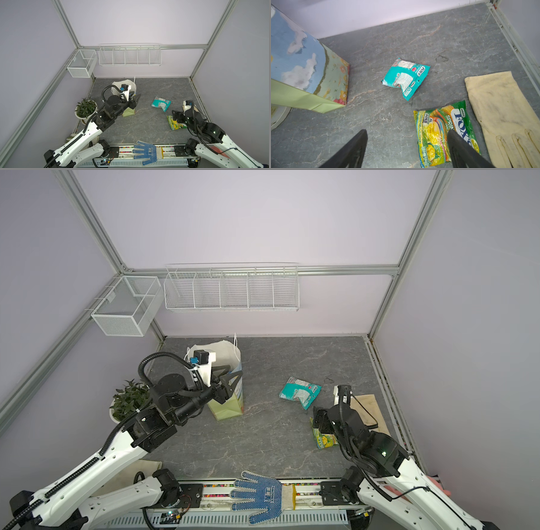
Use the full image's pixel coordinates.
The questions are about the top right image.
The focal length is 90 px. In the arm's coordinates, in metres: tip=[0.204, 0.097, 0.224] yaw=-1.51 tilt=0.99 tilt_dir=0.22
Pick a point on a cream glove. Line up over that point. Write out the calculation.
Cream glove: at (498, 109)
Going straight down, the gripper lands at: (423, 135)
Offset right in the picture: about 0.204 m
Offset up in the picture: about 0.058 m
Picture right, in the arm's axes = (cos(yaw), sin(yaw)) = (cos(-1.51), sin(-1.51)) = (0.061, -0.998)
Picture up, in the arm's axes = (-sin(yaw), cos(yaw)) = (0.998, 0.061)
Move = offset right * picture right + offset up * picture up = 0.204 * (0.061, -0.998) + 0.058 * (0.998, 0.061) = (0.070, -0.200) m
New position = tip + move = (0.204, 0.097) + (0.070, -0.200) = (0.274, -0.103) m
Distance to move = sqrt(0.070^2 + (-0.200)^2) = 0.212 m
Lined up already (within 0.02 m)? 0.212 >= 0.02, so no
